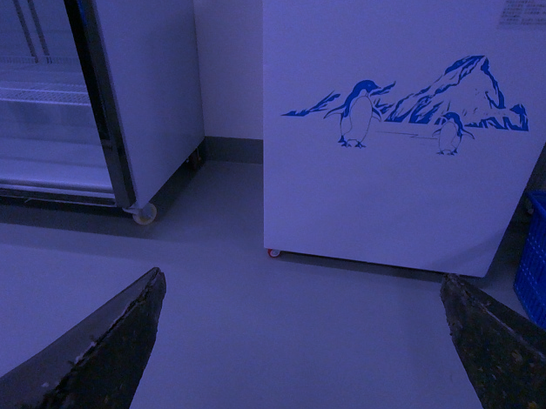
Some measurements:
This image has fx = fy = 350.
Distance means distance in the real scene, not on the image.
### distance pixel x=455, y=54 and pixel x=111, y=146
682 millimeters.

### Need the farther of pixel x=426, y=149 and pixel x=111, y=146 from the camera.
Pixel x=111, y=146.

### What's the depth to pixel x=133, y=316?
79 millimeters.

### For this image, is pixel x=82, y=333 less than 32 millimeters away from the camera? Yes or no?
No.

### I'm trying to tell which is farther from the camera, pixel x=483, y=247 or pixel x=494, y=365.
Pixel x=483, y=247.

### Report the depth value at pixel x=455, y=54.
539 millimeters.

